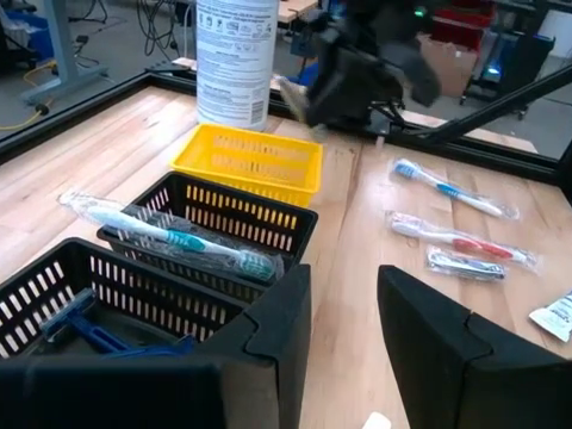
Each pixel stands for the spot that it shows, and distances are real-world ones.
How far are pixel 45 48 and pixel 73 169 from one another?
296.3 cm

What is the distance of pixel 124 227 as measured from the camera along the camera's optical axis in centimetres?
30.7

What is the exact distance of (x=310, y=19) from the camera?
37.9cm

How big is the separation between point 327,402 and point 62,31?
296.7cm

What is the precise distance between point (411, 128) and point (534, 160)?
217 millimetres

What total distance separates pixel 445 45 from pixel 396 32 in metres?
3.65

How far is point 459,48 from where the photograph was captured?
11.154ft

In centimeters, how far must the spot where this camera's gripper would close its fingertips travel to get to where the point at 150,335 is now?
23.8

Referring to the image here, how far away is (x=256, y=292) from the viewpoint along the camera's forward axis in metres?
0.28

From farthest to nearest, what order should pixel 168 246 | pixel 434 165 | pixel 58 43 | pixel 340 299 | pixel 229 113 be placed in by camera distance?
pixel 58 43 → pixel 434 165 → pixel 229 113 → pixel 340 299 → pixel 168 246

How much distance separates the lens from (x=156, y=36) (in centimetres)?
354.6

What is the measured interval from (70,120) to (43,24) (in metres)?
2.90

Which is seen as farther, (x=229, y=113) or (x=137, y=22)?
(x=137, y=22)

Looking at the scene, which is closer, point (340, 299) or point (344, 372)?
point (344, 372)

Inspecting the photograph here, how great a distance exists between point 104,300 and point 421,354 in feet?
0.98

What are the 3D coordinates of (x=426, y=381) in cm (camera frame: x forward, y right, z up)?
(7.2, 2.7, -3.2)

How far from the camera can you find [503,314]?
36.4cm

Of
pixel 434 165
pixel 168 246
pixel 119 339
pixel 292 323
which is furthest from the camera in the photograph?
pixel 434 165

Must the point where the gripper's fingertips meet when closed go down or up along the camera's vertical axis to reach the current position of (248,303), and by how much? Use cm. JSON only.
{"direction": "down", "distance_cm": 4.6}

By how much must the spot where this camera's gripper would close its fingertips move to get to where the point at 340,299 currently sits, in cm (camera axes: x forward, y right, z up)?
(24.4, 3.3, -5.9)

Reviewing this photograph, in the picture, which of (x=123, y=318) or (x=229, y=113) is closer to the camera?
(x=123, y=318)

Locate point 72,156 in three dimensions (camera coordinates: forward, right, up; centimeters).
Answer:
(48.7, -26.0, 7.0)

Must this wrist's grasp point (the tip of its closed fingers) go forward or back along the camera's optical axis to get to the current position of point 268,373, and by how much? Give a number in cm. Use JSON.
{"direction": "back", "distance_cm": 5.4}

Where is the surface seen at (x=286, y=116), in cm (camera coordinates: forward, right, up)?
(67.0, 0.2, 17.0)

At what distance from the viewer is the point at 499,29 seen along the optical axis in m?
3.52

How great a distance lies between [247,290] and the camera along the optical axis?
28.5cm

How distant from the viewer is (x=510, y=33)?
349.6cm
